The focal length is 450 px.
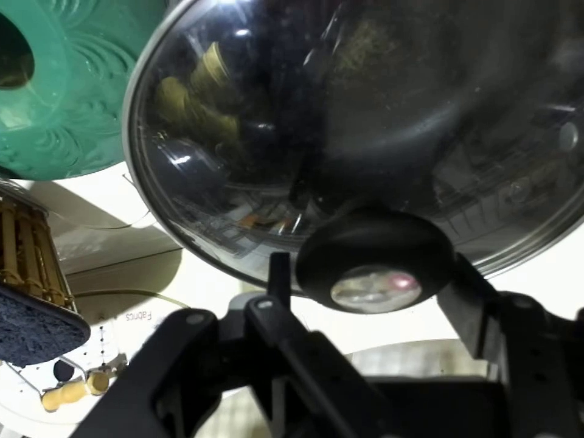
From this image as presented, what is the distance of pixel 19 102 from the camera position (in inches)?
10.83

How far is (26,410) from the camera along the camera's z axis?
0.49 metres

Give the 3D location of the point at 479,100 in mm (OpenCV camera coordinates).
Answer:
(103, -65, 248)

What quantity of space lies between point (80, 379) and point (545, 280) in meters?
0.44

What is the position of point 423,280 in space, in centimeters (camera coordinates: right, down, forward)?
(4.3, 2.0, 14.6)

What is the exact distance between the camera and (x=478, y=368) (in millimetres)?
606

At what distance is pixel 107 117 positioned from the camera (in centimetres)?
29.0

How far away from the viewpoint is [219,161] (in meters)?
0.22

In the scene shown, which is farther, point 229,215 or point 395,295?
point 229,215

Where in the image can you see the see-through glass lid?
[393, 122]

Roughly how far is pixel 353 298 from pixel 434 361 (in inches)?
21.12

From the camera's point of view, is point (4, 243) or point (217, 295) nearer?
point (4, 243)

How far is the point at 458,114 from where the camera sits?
0.26 meters

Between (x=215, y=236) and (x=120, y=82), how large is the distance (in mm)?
124

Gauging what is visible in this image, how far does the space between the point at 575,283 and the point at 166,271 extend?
0.35 metres

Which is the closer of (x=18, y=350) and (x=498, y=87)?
(x=498, y=87)

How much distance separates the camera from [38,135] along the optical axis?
11.70 inches

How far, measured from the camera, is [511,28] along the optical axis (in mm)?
219
